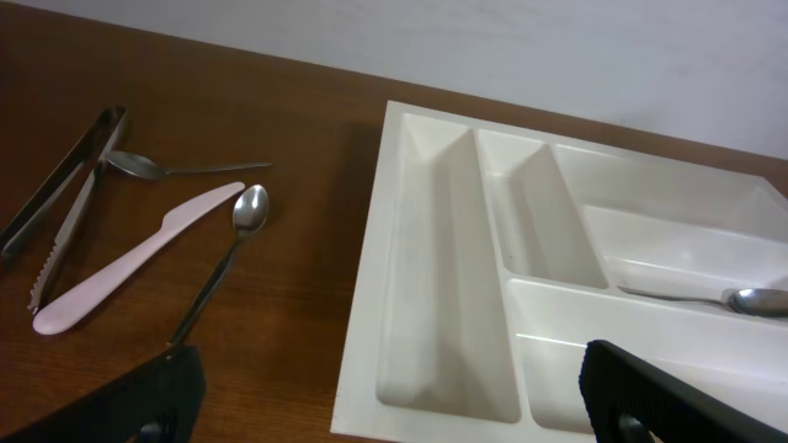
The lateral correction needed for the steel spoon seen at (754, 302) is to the right.
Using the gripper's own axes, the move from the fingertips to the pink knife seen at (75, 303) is 18.9 cm left, 7.4 cm down and 11.8 cm forward.
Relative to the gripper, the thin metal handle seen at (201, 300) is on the left.
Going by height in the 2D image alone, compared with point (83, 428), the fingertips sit higher.
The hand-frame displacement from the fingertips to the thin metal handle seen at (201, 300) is 12.6 cm left, 8.7 cm down and 13.8 cm forward.
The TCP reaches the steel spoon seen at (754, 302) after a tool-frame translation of 31.3 cm right, 14.2 cm down and 20.9 cm forward.
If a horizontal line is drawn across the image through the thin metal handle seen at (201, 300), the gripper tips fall below it.
